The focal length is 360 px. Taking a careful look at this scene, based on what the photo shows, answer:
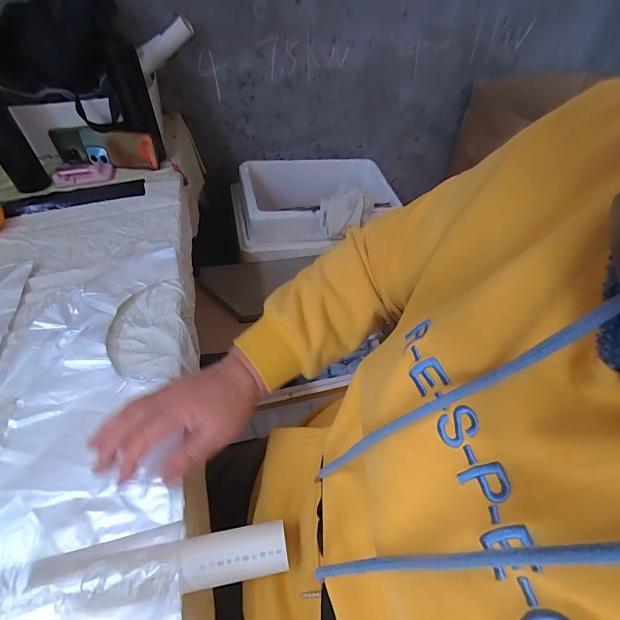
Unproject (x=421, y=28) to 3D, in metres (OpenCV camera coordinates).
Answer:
(0.284, -0.713, 0.918)

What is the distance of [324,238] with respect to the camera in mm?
981

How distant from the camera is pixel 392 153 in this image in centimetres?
118.5

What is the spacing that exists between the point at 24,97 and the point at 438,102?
1.03 m

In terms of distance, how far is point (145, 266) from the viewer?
56.0cm

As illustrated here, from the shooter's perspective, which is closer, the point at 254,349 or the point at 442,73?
the point at 254,349

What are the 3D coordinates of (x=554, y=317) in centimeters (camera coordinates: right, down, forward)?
(12.1, 0.4, 17.9)

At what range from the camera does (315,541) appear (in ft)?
1.01

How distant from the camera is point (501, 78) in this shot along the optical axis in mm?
1066

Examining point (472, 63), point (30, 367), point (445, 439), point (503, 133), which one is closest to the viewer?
point (445, 439)

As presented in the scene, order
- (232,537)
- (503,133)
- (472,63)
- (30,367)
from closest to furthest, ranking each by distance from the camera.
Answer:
(232,537) < (30,367) < (472,63) < (503,133)

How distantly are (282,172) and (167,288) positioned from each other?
65.6cm

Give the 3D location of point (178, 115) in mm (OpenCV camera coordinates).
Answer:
(-330, -489, 911)

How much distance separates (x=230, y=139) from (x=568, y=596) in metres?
1.17

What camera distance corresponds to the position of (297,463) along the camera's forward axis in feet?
1.25

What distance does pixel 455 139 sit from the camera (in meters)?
1.17

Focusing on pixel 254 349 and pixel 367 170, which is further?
pixel 367 170

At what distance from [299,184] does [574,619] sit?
1.09 metres

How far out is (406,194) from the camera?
125.6 cm

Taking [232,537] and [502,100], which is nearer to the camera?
[232,537]

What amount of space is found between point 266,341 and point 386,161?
103.1 centimetres

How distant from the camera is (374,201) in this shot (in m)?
0.97

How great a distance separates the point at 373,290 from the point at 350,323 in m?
0.04
